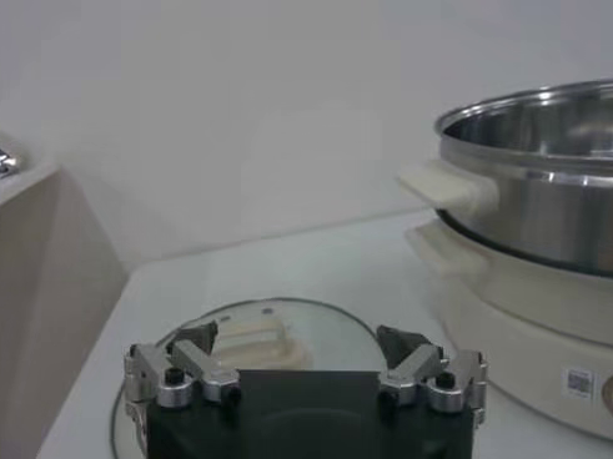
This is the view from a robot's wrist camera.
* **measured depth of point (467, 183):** 297 mm
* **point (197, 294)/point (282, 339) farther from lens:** point (197, 294)
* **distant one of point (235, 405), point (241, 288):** point (241, 288)
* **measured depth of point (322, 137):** 670 mm
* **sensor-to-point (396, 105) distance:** 664 mm
